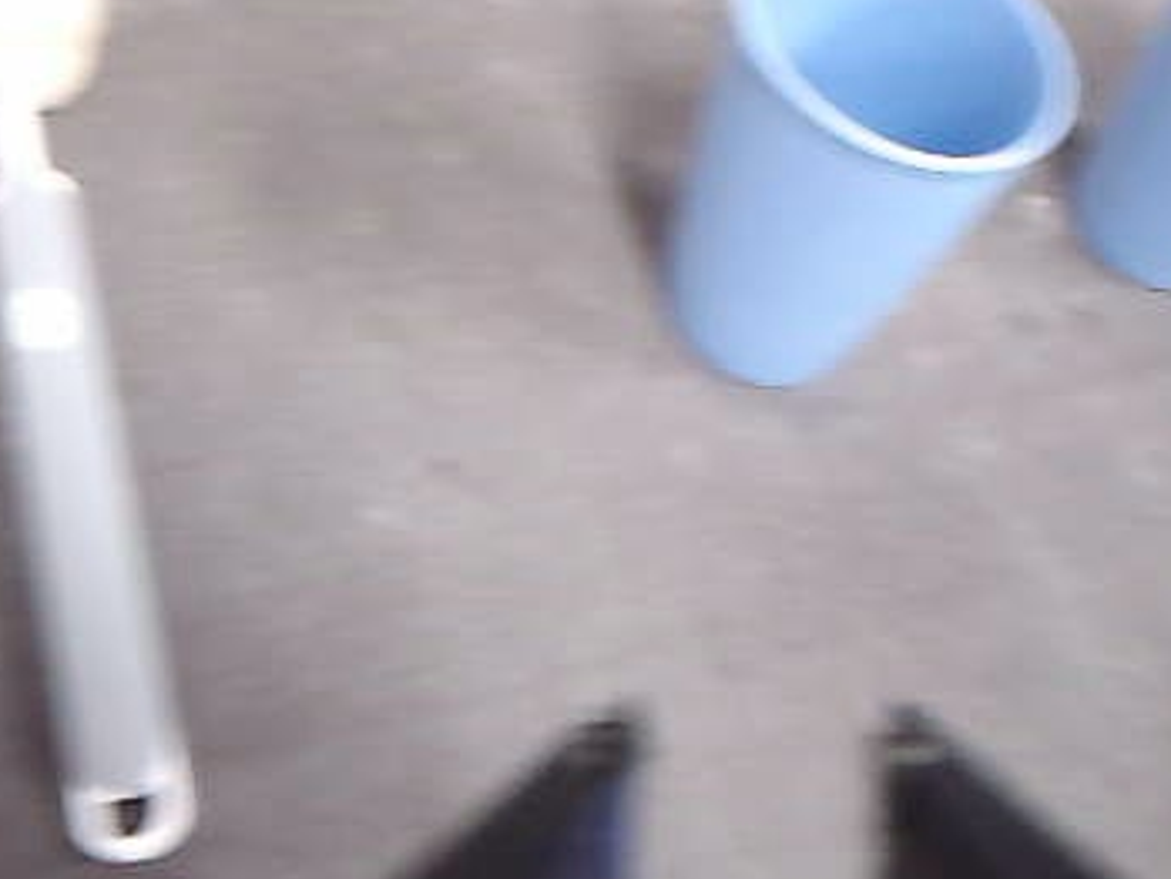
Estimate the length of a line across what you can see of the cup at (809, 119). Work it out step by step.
Real span ~ 7.2 cm
Opposite edges: (728, 41), (945, 251)
Span in pixels = sqrt((945 - 728)**2 + (251 - 41)**2) = 302 px
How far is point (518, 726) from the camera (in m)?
0.345
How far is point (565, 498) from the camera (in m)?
0.383
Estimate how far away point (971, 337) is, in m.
0.460
